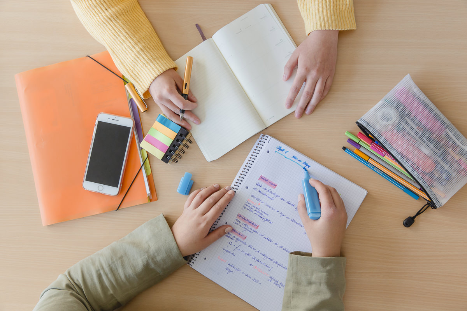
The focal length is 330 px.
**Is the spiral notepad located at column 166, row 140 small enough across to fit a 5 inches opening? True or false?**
True

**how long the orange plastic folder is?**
The true length of the orange plastic folder, not its pixel size, is 12.3 inches.

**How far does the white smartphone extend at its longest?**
Measured along its longest side, the white smartphone is about 6.1 inches.

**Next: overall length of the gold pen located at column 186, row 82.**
The estimated length of the gold pen located at column 186, row 82 is 4.9 inches.

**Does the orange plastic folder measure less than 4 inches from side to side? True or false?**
False

